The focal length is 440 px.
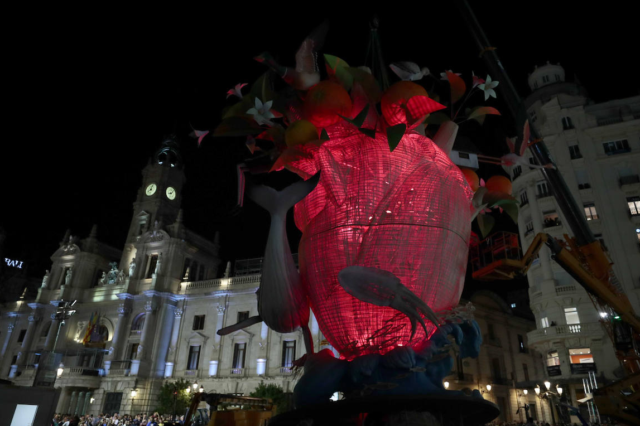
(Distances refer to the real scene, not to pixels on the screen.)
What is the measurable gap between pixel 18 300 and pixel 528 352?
55796 millimetres

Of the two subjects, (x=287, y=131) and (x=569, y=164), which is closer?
(x=287, y=131)

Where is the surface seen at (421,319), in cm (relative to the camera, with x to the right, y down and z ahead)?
(117, 123, 497)

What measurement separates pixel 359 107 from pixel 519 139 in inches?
130

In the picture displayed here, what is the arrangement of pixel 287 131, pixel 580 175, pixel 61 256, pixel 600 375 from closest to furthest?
pixel 287 131 → pixel 600 375 → pixel 580 175 → pixel 61 256

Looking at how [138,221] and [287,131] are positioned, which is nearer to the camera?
[287,131]

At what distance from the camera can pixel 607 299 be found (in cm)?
1340

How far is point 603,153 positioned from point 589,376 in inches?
686

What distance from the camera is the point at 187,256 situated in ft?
149

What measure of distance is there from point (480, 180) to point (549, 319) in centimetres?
2705

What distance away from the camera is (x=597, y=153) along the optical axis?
111 feet

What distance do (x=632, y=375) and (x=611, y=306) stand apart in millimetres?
2057

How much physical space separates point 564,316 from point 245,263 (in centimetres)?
2881

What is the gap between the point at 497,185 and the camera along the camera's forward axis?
21.9 feet

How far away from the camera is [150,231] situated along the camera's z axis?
45.7 meters

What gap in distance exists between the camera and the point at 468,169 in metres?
7.35

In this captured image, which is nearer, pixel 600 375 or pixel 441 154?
pixel 441 154

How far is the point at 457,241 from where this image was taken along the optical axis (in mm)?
5831

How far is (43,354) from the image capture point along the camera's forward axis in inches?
807

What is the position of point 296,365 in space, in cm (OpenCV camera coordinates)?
(-36, 232, 669)

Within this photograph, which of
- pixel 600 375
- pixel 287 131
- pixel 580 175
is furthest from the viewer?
pixel 580 175

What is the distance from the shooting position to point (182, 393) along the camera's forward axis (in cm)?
3504

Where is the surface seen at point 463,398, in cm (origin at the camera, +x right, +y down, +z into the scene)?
(164, 210, 489)
